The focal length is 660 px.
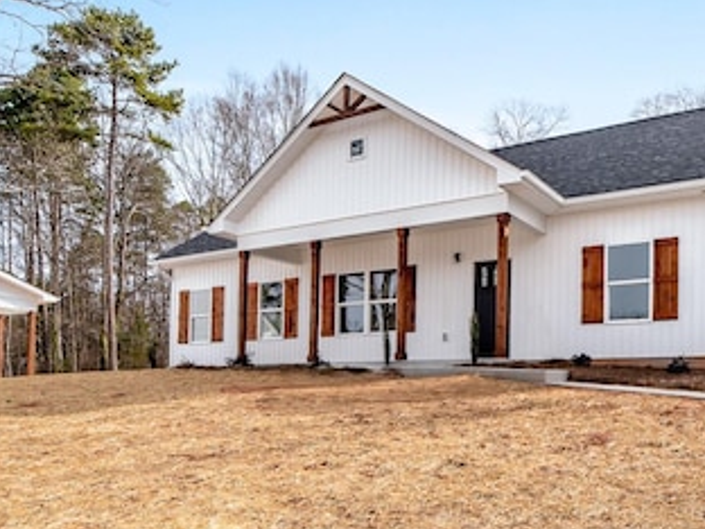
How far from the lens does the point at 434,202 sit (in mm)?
11761

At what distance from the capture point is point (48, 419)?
7463 mm

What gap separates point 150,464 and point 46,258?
27061 mm

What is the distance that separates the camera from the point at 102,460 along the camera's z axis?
5.31m

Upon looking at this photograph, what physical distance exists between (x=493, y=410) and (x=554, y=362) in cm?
445

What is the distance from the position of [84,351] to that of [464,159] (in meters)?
23.4

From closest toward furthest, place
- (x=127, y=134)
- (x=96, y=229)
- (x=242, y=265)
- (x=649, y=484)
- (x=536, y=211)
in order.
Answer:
1. (x=649, y=484)
2. (x=536, y=211)
3. (x=242, y=265)
4. (x=127, y=134)
5. (x=96, y=229)

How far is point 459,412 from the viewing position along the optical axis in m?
6.68

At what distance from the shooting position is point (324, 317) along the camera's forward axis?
565 inches

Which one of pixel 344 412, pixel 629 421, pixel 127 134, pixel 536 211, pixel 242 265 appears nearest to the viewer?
pixel 629 421

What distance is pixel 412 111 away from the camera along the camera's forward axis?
12023mm

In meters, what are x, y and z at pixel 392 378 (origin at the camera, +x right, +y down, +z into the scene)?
(0.65, 1.78, 10.19)

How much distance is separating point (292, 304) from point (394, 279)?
2.78 m

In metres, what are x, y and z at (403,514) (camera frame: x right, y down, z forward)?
(0.30, 1.42, 3.65)

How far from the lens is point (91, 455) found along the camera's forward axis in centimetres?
549

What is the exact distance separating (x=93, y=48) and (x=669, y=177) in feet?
65.4

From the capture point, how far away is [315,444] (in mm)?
5537

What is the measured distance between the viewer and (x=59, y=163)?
23.3 m

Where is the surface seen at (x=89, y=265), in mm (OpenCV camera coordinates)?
(-10870, 232, 30656)

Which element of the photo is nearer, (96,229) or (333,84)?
(333,84)

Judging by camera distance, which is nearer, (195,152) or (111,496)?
(111,496)

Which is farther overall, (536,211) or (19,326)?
(19,326)

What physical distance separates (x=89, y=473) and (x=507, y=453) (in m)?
3.02
